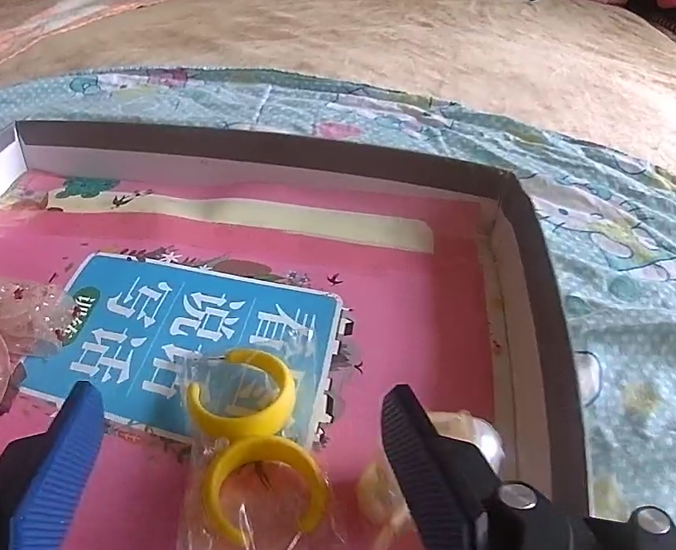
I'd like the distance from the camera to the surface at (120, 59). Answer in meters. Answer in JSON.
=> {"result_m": 0.454}
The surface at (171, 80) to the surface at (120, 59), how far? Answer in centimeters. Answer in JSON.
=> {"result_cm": 10.8}
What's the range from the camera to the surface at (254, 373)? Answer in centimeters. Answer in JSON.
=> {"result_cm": 17.4}
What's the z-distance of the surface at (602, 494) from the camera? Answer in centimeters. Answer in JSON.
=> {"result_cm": 15.5}
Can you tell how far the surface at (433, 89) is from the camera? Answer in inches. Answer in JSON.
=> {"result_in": 17.1}
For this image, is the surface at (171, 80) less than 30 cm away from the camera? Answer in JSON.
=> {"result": false}
